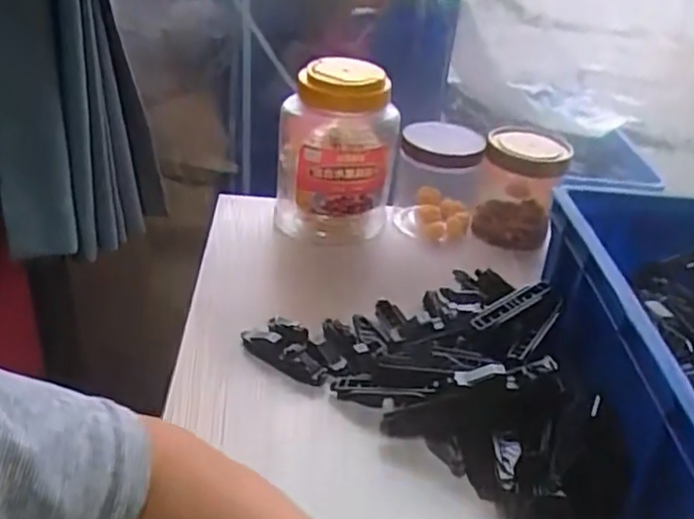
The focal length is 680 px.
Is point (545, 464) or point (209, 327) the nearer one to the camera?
point (545, 464)

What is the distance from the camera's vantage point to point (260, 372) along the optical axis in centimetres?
53.5

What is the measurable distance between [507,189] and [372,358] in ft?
0.99

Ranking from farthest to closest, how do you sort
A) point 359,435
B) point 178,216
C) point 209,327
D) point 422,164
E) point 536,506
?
point 178,216 → point 422,164 → point 209,327 → point 359,435 → point 536,506

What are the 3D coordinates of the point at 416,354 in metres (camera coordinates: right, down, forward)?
(0.052, 0.071, 0.510)

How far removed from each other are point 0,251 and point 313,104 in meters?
0.38

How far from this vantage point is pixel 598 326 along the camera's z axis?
0.47 meters

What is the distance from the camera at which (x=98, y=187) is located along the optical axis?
77.2 cm

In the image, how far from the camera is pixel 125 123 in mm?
755

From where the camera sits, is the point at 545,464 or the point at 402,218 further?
the point at 402,218

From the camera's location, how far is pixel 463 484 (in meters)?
0.45

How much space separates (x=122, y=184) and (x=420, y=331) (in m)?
0.44

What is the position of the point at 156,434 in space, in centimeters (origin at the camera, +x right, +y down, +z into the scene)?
(-8.7, 8.0, 31.2)

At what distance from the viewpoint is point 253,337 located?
21.11 inches

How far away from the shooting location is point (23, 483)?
253mm

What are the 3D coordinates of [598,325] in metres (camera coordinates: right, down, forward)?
(0.174, 0.046, 0.472)

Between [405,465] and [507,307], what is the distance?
0.472 ft

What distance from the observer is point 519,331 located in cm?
51.6

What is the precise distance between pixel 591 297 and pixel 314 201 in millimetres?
277

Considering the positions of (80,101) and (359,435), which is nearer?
(359,435)

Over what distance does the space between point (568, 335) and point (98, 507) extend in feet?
1.12

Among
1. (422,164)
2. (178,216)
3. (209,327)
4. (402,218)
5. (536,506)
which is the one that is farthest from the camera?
(178,216)

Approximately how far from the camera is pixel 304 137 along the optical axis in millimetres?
622
